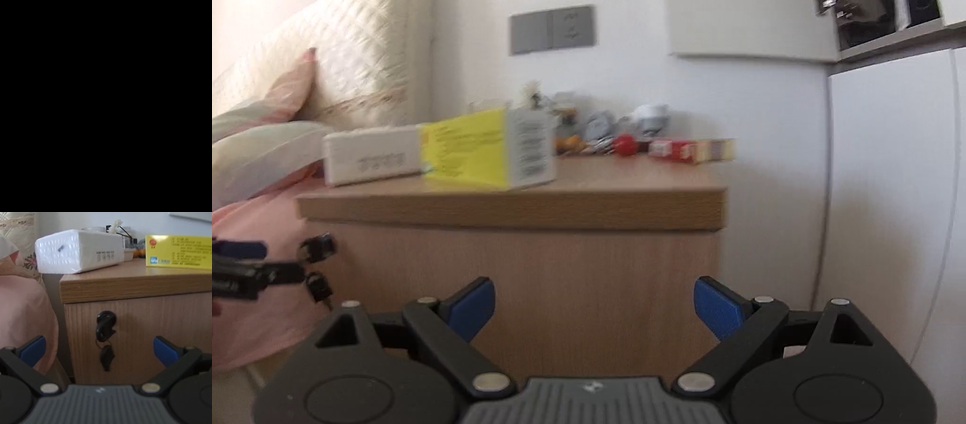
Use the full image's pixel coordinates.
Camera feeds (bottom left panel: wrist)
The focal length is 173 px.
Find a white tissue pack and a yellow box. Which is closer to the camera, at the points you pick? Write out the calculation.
White tissue pack: pixel (77, 250), depth ≈ 20.8 cm
Yellow box: pixel (192, 253), depth ≈ 23.3 cm
Depths: 20.8 < 23.3
Closer: white tissue pack
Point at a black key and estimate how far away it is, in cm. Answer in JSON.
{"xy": [105, 325], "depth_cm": 17.4}
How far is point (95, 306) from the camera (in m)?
0.192
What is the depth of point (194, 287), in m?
0.199
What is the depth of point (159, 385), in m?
0.061
